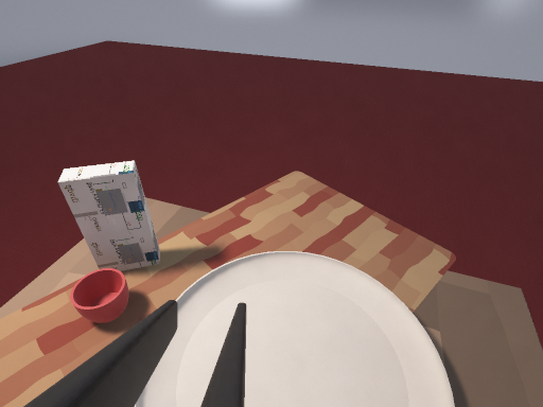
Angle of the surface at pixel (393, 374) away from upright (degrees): 90°
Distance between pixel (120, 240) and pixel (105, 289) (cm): 5.3 centimetres
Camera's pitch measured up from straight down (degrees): 53°
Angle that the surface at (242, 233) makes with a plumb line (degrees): 90°
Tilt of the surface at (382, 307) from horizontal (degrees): 22°
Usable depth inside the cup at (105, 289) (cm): 2.9 centimetres
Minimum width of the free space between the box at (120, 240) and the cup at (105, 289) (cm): 2.5 centimetres
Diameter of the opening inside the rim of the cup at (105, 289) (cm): 4.3 centimetres
